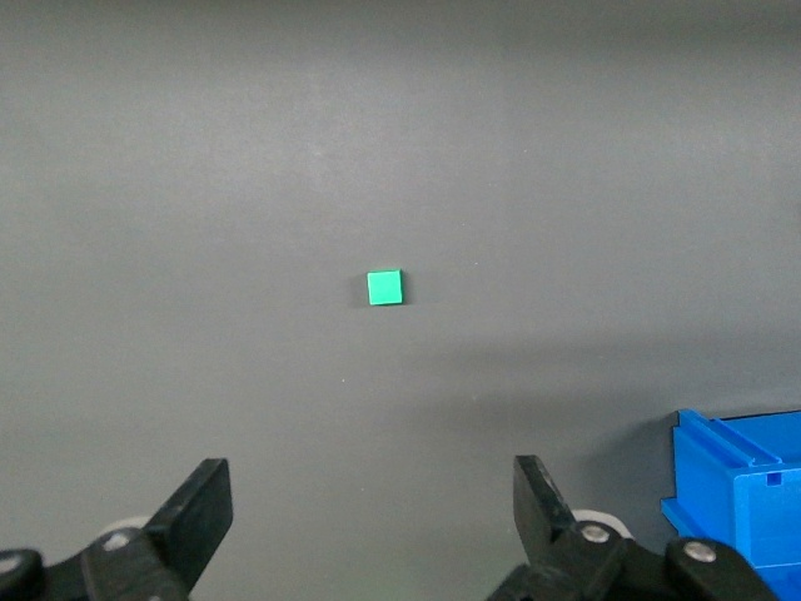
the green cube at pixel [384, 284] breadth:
3.7 centimetres
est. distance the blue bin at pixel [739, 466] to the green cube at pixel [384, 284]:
40.2 centimetres
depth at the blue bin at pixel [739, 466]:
47.2 centimetres
